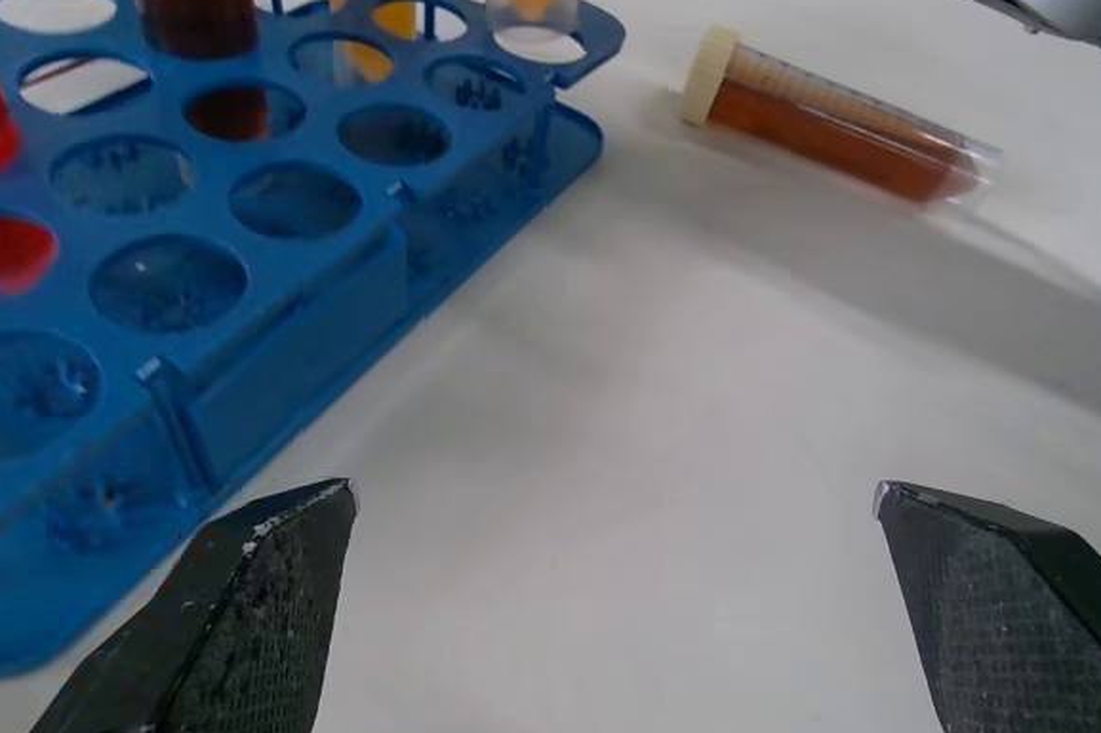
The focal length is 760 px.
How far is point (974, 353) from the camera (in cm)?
24.4
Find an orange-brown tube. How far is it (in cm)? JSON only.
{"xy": [833, 124], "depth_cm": 27.5}
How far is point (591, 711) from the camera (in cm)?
15.6
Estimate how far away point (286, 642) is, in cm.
7.7
